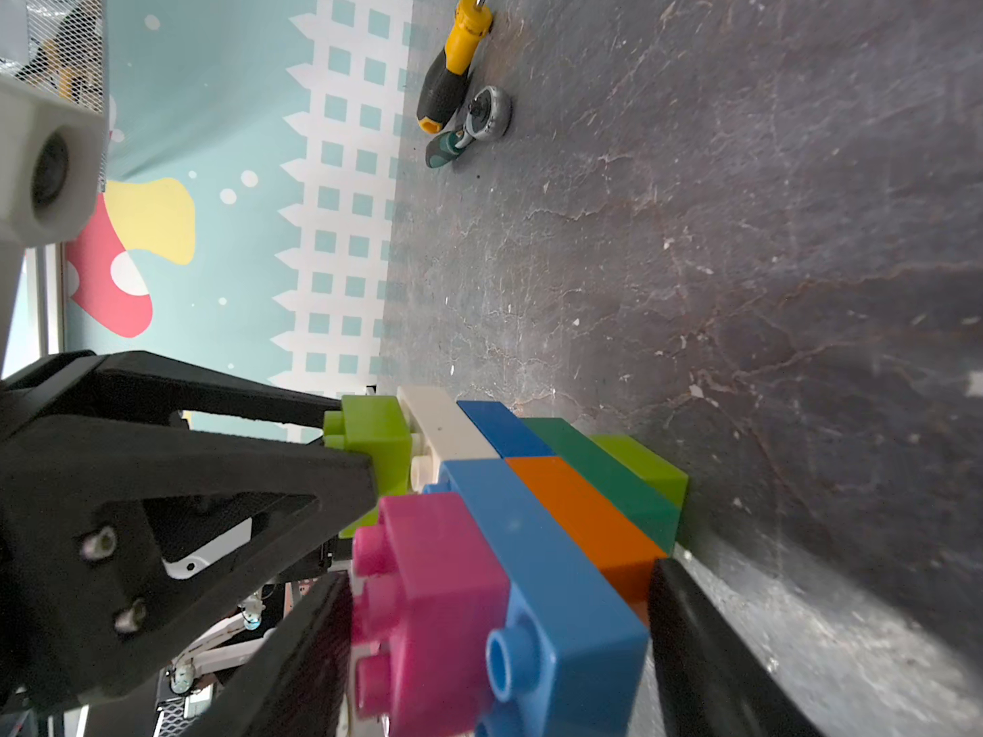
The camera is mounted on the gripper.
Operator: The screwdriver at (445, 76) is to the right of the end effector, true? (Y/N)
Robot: N
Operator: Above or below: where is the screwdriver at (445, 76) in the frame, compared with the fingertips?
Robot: The screwdriver at (445, 76) appears above the fingertips in the frame.
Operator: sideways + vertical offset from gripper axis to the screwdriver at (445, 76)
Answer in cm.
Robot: Move 3.9 cm left and 10.7 cm up.
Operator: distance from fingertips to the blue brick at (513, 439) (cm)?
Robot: Something like 5.6 cm.
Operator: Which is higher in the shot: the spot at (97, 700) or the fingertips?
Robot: In the shot, the fingertips appear higher than the spot at (97, 700).
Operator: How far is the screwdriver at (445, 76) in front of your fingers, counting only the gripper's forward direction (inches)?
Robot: Still 13.5 in.
